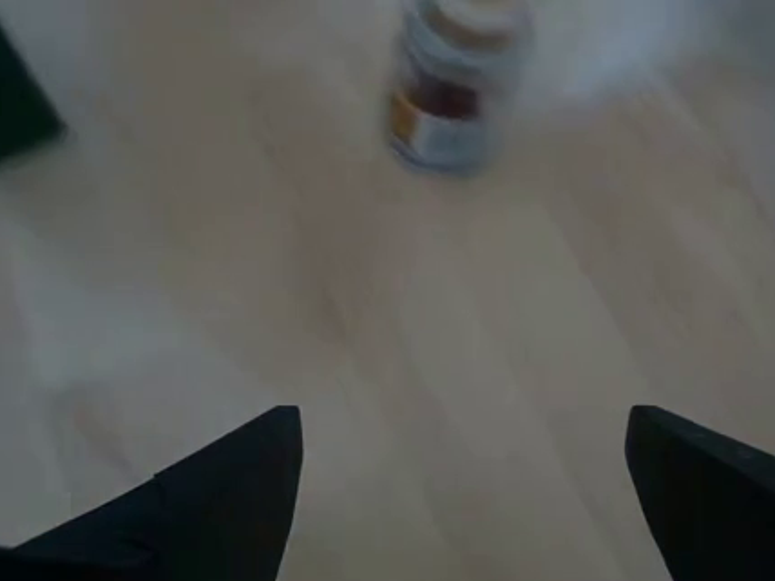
Prompt: What lateral correction lines the TCP up with the small cork-topped jar at x=466, y=35 in cm?
Response: right: 0.5 centimeters

Prompt: How much reach is still needed along the approach axis to get level with the small cork-topped jar at x=466, y=35 in cm?
Response: about 8.8 centimeters

